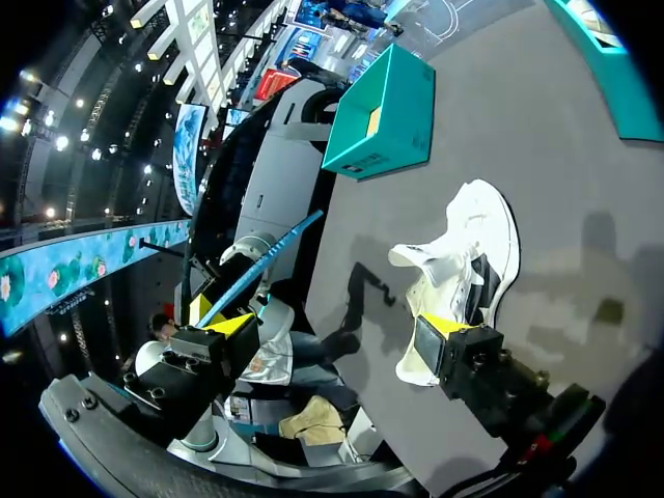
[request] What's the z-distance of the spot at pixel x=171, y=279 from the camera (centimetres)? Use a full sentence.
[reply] The spot at pixel x=171, y=279 has a depth from the camera of 487.9 centimetres.
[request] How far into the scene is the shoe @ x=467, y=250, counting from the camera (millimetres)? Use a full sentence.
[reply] The estimated depth of the shoe @ x=467, y=250 from the camera is 217 millimetres.
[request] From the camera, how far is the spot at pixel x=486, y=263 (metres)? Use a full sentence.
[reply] The distance between the lens and the spot at pixel x=486, y=263 is 0.217 metres.
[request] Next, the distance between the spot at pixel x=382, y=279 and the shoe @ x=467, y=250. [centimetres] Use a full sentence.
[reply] A string stretched from the spot at pixel x=382, y=279 to the shoe @ x=467, y=250 would measure 31.2 centimetres.
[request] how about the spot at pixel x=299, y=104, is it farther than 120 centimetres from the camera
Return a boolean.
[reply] True
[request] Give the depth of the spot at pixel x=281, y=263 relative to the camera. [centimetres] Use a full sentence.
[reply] The spot at pixel x=281, y=263 is at a depth of 261.5 centimetres.
